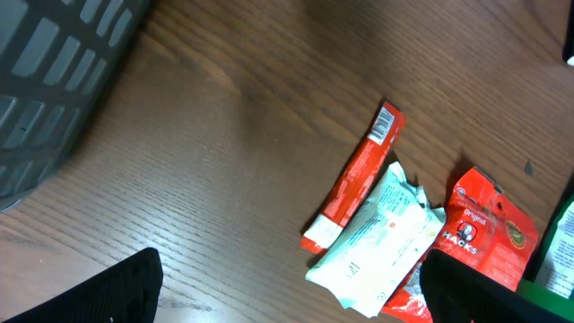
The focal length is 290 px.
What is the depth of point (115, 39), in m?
0.189
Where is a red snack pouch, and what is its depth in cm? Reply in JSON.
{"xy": [355, 180], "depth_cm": 26.8}
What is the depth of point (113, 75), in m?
0.235
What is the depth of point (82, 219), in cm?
23.6
